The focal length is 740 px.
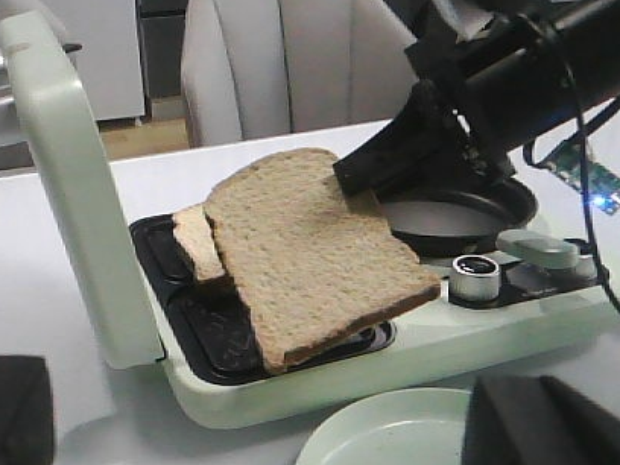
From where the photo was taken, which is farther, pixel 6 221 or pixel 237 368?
pixel 6 221

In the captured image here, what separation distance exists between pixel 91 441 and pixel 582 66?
1.195 ft

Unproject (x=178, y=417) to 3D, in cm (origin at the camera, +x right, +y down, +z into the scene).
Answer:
(-8.8, 12.3, 49.2)

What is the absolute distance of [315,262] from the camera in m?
0.429

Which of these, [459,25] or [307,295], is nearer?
[307,295]

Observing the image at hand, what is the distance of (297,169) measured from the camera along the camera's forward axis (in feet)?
1.546

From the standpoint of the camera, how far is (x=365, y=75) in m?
1.462

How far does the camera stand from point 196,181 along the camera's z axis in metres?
0.858

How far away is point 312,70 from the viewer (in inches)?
58.07

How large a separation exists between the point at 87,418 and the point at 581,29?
1.243 feet

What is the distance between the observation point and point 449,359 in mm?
491

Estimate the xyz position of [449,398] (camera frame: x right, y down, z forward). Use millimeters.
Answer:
(89, 107, 485)

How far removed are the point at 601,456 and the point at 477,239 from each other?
0.488 m

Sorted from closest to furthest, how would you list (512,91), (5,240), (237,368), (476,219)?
(512,91)
(237,368)
(476,219)
(5,240)

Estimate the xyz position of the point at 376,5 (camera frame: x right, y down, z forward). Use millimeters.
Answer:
(125, -432, 1439)

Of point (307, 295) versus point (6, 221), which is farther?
point (6, 221)

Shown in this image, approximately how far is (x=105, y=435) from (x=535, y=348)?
11.58 inches

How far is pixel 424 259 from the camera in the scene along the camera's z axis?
57.1 cm

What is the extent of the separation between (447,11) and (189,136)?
95.8 cm

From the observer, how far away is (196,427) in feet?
1.582

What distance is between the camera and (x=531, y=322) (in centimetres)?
50.5

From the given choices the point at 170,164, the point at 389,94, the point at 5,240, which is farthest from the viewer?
the point at 389,94

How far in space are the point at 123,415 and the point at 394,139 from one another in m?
0.254
